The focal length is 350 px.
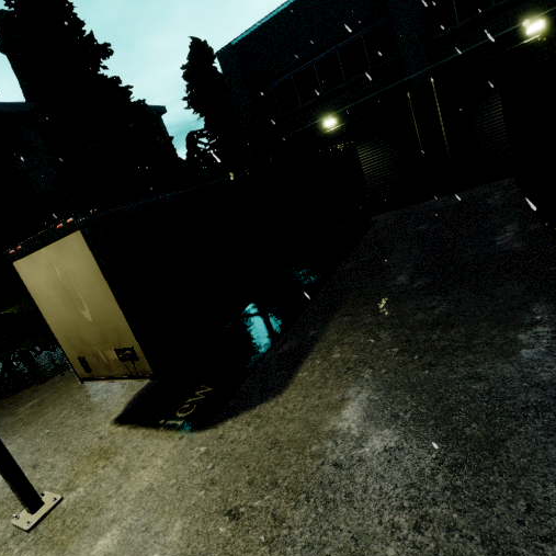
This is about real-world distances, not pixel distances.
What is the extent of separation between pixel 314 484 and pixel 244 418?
1827 millimetres

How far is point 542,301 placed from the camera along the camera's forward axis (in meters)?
5.52

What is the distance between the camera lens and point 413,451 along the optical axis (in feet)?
12.1

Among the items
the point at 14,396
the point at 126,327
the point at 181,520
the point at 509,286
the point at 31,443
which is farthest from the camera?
the point at 14,396

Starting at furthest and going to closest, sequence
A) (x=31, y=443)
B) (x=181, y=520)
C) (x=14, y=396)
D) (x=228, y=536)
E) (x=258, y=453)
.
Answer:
1. (x=14, y=396)
2. (x=31, y=443)
3. (x=258, y=453)
4. (x=181, y=520)
5. (x=228, y=536)

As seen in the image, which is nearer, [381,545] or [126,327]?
[381,545]

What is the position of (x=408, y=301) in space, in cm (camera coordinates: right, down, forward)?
(262, 49, 717)

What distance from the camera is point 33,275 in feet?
17.9

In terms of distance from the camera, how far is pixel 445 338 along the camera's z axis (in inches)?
215

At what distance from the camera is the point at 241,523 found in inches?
140

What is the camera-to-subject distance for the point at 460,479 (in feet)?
10.6

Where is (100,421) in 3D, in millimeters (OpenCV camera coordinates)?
(-3607, 2924, 6885)

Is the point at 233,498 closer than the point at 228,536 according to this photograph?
No

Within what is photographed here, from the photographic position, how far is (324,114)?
17.1 meters

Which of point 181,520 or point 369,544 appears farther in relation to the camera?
point 181,520

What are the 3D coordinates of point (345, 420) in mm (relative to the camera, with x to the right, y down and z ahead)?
(866, 1844, 4482)

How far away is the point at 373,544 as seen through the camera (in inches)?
115

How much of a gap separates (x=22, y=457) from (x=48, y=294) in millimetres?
3691

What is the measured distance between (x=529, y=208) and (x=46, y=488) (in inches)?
501

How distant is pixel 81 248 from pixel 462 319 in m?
5.86

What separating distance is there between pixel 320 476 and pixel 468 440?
1.58 metres

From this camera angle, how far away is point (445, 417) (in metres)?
3.98

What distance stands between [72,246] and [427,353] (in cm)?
528
